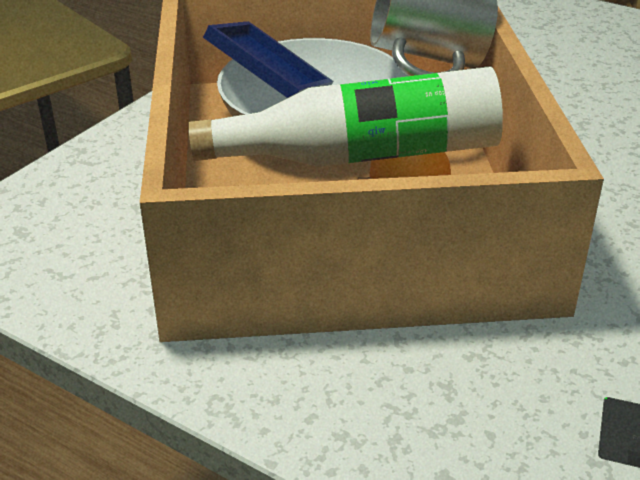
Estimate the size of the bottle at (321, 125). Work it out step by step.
True size ~ 23.1 cm
Edge pixels: (190, 141), (501, 105)
Size in pixels = sqrt((501 - 190)**2 + (141 - 105)**2) = 313 px
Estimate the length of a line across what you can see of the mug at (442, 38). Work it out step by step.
True size ~ 10.8 cm
Edge pixels: (370, 38), (492, 38)
Size in pixels = 492 - 370 = 122 px
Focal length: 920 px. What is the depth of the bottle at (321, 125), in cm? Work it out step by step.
Distance from the camera = focal length * true size / size in pixels = 920 * 23.1 / 313 = 67.9 cm
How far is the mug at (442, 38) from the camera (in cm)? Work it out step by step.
Distance from the camera = focal length * true size / size in pixels = 920 * 10.8 / 122 = 81.4 cm
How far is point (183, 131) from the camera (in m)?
0.818
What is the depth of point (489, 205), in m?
0.606
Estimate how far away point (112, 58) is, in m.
1.596
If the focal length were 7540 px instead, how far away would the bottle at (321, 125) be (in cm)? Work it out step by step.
Distance from the camera = focal length * true size / size in pixels = 7540 * 23.1 / 313 = 556.5 cm
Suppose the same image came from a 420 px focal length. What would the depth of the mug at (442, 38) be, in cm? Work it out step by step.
Distance from the camera = focal length * true size / size in pixels = 420 * 10.8 / 122 = 37.2 cm
